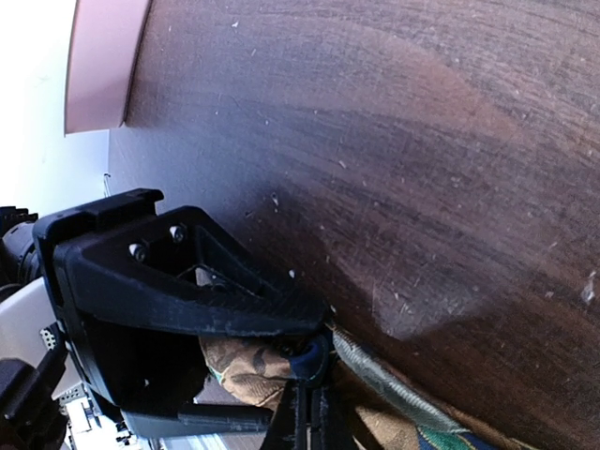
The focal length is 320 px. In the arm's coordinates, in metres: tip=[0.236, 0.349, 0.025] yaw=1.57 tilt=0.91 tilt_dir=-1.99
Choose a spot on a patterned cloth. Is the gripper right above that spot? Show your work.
Patterned cloth: pixel (390, 414)
Spot straight below the gripper: (340, 377)
Gap right in the picture ~ 0.024 m
Gap up in the picture ~ -0.003 m
Picture right, in the arm's axes = (cos(yaw), sin(yaw)) = (cos(1.57), sin(1.57)) = (0.001, 1.000)
Picture up, in the arm's axes = (-sin(yaw), cos(yaw)) = (-1.000, 0.001)
Move = gap right * picture right + gap up * picture up = 0.024 * (0.001, 1.000) + (-0.003) * (-1.000, 0.001) = (0.003, 0.024) m
Goal = tip + move = (0.236, 0.349) + (0.003, 0.024) = (0.239, 0.373) m
Distance to move = sqrt(0.003**2 + 0.024**2) = 0.024 m
Lined up (within 0.02 m)? 0.024 >= 0.02, so no
